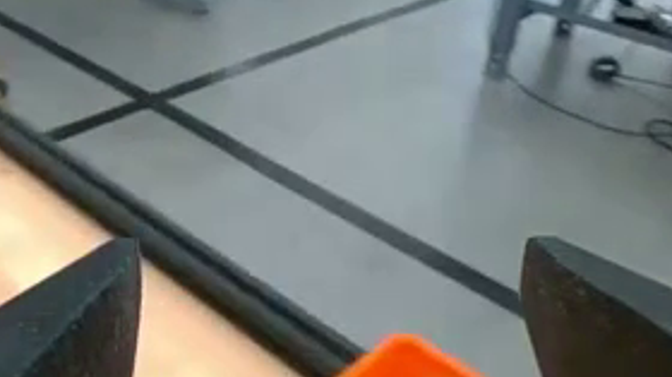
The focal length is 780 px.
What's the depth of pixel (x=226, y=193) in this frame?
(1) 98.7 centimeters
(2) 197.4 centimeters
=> 2
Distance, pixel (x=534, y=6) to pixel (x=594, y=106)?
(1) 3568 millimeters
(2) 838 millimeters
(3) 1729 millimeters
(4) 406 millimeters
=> 4
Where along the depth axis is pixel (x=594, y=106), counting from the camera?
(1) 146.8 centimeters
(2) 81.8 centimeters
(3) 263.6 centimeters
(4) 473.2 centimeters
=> 3
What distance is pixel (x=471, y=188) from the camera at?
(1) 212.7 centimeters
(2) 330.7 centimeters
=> 1
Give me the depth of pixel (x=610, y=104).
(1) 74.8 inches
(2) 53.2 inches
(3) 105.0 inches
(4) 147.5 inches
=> 3
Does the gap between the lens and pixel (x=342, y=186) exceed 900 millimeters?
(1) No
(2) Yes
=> 2
